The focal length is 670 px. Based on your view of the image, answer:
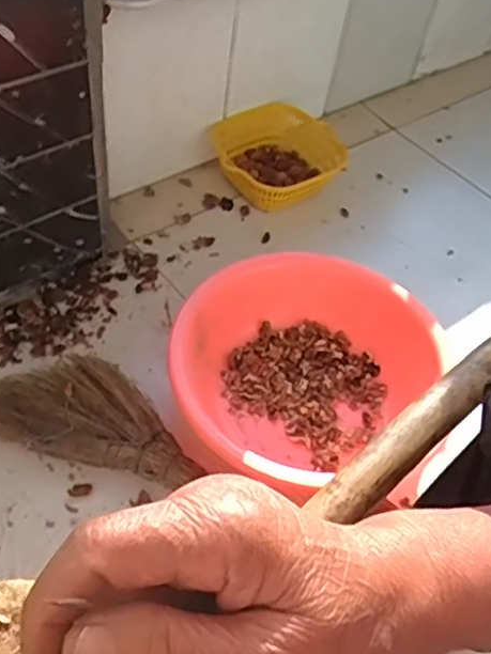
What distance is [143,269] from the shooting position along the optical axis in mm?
1018

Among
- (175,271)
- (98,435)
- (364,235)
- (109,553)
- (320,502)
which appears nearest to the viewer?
(109,553)

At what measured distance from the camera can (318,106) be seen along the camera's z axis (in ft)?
4.37

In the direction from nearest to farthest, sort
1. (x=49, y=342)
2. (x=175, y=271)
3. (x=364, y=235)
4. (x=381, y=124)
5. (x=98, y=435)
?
(x=98, y=435) → (x=49, y=342) → (x=175, y=271) → (x=364, y=235) → (x=381, y=124)

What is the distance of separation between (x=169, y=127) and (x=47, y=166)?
0.976 ft

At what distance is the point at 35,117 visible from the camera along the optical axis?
0.77m

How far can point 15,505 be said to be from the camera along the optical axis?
2.521 ft

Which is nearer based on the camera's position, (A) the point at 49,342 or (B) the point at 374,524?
(B) the point at 374,524

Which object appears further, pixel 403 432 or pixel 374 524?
pixel 403 432

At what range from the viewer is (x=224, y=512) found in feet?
0.65

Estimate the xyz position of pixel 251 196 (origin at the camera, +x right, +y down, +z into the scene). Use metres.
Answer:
(0.010, -0.218, 1.126)

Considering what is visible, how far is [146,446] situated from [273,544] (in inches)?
24.61

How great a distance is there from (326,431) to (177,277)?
333 mm

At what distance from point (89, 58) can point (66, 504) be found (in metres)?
0.52

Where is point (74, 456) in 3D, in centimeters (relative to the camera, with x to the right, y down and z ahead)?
(-20.4, 15.5, 79.8)

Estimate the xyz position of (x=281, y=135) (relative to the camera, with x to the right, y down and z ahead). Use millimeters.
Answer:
(64, -339, 1195)

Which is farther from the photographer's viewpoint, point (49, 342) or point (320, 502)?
point (49, 342)

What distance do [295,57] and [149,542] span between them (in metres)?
1.12

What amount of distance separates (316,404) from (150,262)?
341mm

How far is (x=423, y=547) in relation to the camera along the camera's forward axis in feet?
0.78

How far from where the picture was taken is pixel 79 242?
96.8 centimetres

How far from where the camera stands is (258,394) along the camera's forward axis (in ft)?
2.90

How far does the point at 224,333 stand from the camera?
0.91m
